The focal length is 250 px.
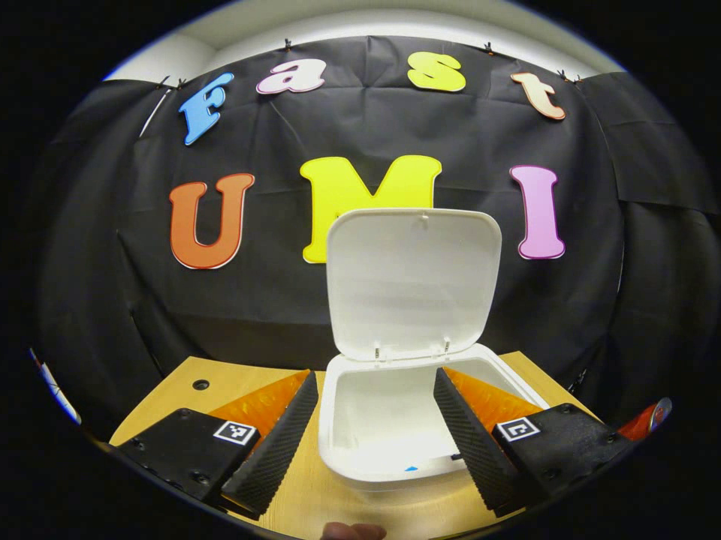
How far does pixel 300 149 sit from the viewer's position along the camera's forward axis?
51.7 centimetres

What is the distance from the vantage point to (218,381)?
0.507m

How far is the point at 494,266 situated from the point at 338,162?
1.469 feet

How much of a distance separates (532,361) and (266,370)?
0.811m

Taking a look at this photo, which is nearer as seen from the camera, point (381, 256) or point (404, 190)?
point (381, 256)

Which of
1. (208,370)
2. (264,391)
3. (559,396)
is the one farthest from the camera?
(208,370)

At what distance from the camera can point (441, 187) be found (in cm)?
53.2

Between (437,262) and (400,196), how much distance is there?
349mm

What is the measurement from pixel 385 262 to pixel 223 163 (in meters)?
0.586

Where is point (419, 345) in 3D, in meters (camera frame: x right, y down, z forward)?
(0.069, 0.101, 0.265)

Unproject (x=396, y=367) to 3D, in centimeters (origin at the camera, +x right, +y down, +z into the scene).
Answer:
(3.8, 12.3, 24.4)

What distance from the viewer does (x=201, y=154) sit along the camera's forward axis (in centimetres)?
51.3

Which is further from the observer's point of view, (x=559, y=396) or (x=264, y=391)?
(x=559, y=396)

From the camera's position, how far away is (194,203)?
1.721 ft

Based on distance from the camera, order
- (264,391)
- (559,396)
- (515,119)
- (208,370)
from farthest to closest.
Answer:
1. (208,370)
2. (515,119)
3. (559,396)
4. (264,391)

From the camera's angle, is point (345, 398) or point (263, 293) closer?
point (345, 398)

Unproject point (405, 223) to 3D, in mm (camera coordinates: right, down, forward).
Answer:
(44, -52, 228)

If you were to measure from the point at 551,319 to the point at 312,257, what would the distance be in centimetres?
69.6

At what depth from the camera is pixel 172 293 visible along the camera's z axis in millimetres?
566

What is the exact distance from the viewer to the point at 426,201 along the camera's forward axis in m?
0.538

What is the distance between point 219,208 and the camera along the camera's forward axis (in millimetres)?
534

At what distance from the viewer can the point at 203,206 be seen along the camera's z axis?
21.00 inches

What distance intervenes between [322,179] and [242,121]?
34.4cm
